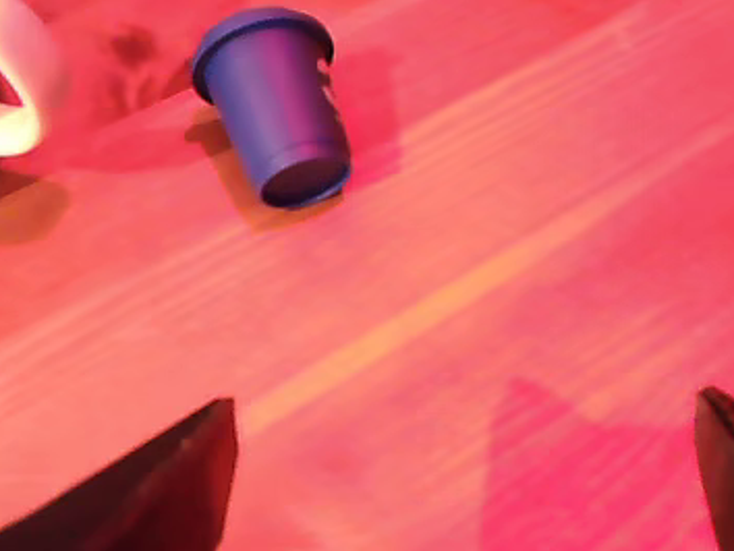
[request] which one is more distant the surface at <509, 375> or the surface at <531, 88>
[reply] surface at <531, 88>
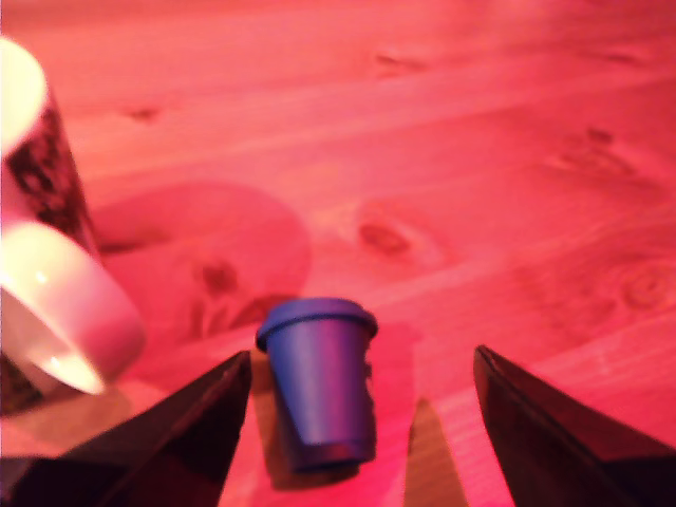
[request] which one is more distant the surface at <521, 120> or the surface at <501, 189>
[reply] surface at <521, 120>
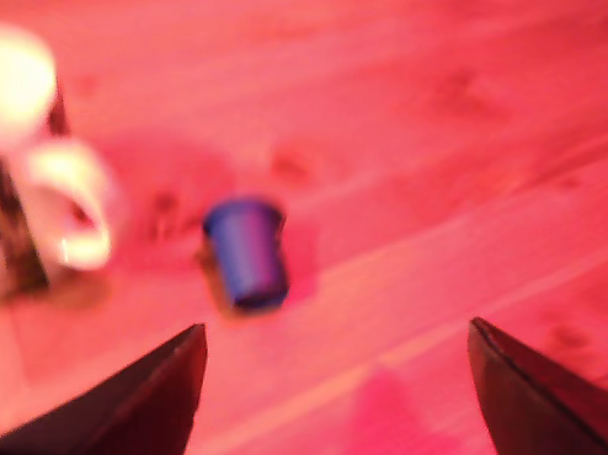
[request] which one is more distant the surface at <97, 454> or the surface at <42, 63>
[reply] surface at <42, 63>
